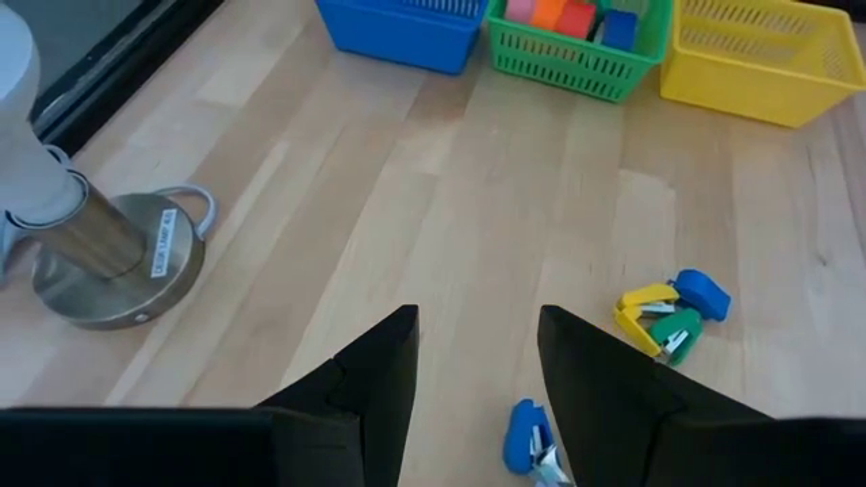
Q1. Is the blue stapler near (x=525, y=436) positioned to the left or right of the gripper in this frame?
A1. Right.

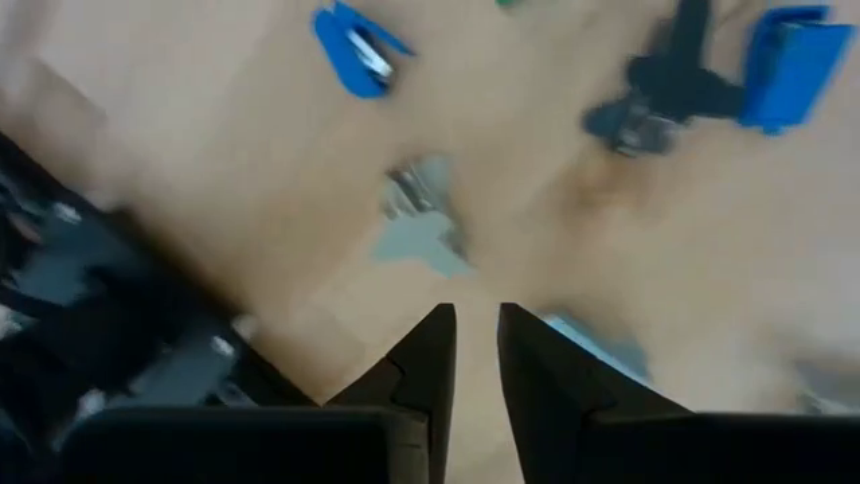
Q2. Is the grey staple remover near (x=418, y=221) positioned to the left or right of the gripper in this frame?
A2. Left.

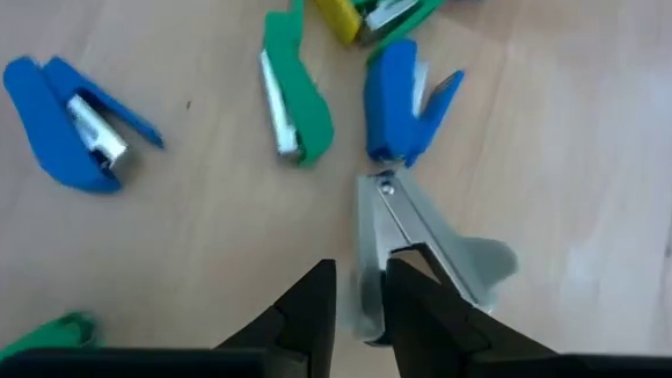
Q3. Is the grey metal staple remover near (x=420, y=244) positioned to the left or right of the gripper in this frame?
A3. Right.

